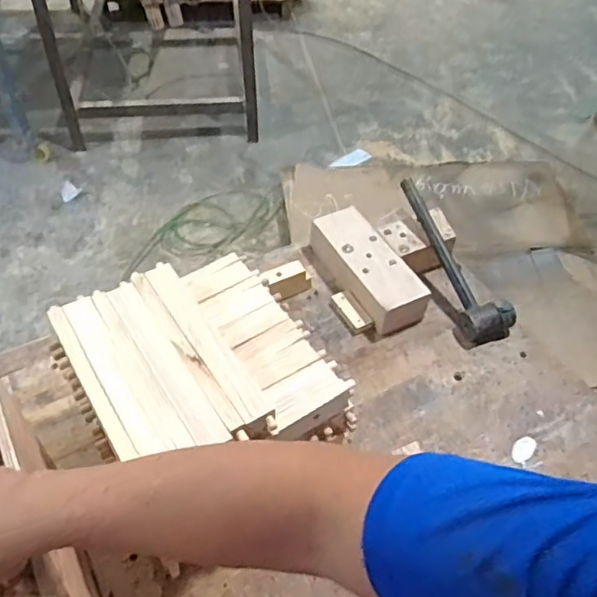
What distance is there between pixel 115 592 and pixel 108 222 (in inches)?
70.95

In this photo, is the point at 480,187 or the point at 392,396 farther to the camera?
the point at 480,187

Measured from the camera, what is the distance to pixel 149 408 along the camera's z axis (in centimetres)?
60.7

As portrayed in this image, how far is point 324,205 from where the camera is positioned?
2167 millimetres

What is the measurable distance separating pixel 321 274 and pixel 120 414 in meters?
0.50

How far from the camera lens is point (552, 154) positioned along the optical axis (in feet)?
8.33

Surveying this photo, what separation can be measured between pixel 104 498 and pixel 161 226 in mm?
1900

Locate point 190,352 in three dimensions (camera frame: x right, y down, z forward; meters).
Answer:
(-0.118, 0.059, 0.653)

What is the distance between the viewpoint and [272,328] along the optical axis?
71.9 centimetres

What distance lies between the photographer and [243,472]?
37.7cm

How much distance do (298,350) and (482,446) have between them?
0.978ft

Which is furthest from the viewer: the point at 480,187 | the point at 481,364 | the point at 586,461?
the point at 480,187

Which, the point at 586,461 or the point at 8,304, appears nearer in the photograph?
the point at 586,461

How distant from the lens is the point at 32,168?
2434mm

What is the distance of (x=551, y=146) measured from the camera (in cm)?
255.9

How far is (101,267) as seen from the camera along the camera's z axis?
83.18 inches

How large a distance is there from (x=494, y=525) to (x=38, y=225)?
2280 mm

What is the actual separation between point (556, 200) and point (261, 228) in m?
1.10

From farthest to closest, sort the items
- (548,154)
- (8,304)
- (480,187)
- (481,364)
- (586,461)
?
(548,154) → (480,187) → (8,304) → (481,364) → (586,461)

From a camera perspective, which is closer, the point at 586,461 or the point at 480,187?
the point at 586,461

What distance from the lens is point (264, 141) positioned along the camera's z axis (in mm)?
2627

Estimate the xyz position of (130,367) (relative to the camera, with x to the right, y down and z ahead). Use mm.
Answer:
(-181, 74, 639)

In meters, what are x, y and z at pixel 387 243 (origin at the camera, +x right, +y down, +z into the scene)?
(0.147, -0.091, 0.977)
